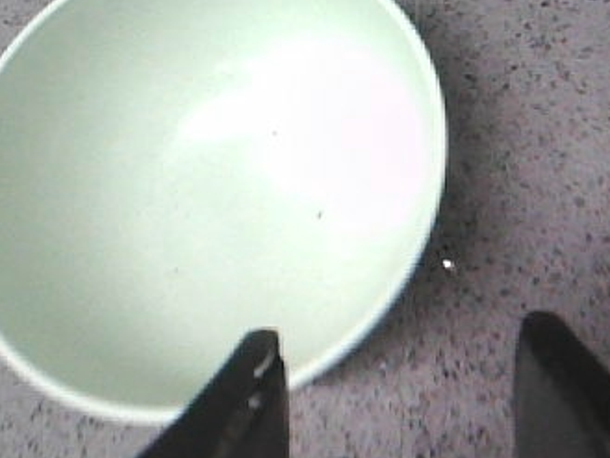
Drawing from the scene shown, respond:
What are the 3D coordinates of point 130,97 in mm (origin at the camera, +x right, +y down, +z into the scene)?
(-56, -42, 297)

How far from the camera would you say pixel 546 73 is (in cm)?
28.9

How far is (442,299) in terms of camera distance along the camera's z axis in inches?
10.86

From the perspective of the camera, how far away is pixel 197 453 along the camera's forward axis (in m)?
0.086

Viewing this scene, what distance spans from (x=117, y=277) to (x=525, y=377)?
0.213 m

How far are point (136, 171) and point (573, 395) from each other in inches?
9.30

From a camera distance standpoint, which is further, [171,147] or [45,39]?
[171,147]

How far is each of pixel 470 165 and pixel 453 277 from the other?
0.037 metres

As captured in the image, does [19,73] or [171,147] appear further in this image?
[171,147]

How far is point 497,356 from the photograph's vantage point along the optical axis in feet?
0.874

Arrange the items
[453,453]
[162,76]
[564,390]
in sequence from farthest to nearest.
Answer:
[162,76] → [453,453] → [564,390]

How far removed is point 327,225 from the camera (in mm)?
292

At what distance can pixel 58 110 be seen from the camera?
283 millimetres

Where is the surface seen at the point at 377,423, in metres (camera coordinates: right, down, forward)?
(0.021, 0.056, 0.269)

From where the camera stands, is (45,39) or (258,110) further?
(258,110)

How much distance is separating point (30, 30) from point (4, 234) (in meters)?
0.059

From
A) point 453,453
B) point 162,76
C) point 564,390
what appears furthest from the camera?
point 162,76

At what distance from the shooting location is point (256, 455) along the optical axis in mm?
93

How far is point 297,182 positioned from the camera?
29.9 cm

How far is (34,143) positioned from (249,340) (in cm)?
18.9

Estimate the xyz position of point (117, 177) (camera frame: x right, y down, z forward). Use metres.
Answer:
(-0.061, -0.017, 0.306)

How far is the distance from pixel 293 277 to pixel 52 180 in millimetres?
78

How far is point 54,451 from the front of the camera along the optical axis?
29.1 cm
